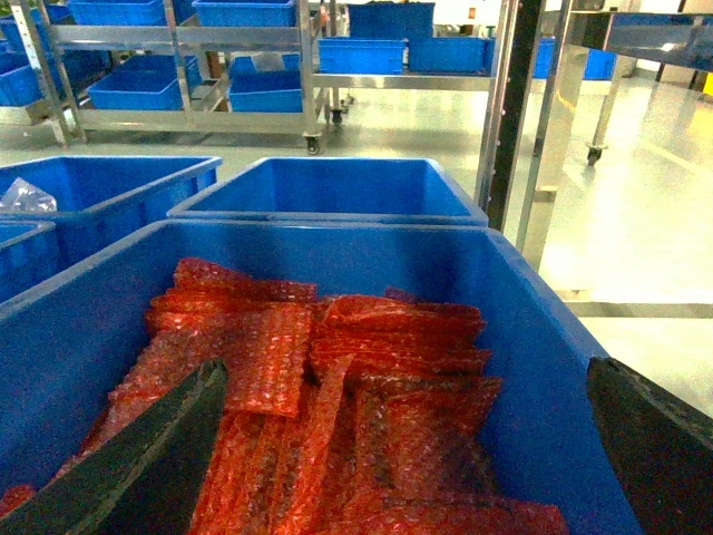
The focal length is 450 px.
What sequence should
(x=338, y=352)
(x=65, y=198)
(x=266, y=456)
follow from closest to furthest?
(x=266, y=456) → (x=338, y=352) → (x=65, y=198)

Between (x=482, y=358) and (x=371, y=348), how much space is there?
92mm

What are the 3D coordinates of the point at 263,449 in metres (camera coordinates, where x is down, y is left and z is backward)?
(0.108, 0.064, -0.279)

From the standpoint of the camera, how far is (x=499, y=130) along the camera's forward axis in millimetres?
689

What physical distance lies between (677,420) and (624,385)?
1.2 centimetres

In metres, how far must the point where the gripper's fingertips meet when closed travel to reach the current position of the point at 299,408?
0.233

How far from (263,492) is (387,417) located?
0.107 meters

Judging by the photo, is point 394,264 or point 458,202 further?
point 458,202

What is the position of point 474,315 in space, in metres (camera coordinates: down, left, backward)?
(0.035, -0.094, -0.389)

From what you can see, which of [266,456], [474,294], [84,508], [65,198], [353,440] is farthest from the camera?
[65,198]

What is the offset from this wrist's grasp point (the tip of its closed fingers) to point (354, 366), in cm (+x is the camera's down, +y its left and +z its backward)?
(4.6, 1.7, -24.2)

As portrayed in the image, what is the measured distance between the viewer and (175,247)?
459 mm

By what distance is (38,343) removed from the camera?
281 mm

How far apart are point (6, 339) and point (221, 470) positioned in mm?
146

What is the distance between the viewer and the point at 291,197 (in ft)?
3.005

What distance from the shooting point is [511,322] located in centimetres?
33.4

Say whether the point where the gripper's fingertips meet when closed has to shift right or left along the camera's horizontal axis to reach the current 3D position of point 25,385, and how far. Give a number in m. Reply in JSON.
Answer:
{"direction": "left", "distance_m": 0.215}

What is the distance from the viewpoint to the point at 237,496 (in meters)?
0.247

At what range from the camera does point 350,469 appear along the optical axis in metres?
0.286

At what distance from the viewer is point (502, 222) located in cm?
77.3

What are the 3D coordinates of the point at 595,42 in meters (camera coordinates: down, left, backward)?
(-0.325, -0.319, -0.620)

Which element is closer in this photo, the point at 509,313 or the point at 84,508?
the point at 84,508

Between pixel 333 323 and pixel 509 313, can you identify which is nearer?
pixel 509 313

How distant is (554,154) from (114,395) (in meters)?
0.659

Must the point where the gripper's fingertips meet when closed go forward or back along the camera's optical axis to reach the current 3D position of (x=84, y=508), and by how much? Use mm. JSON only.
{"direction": "back", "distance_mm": 41}

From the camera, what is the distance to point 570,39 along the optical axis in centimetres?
61.2

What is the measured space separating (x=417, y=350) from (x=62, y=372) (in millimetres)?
256
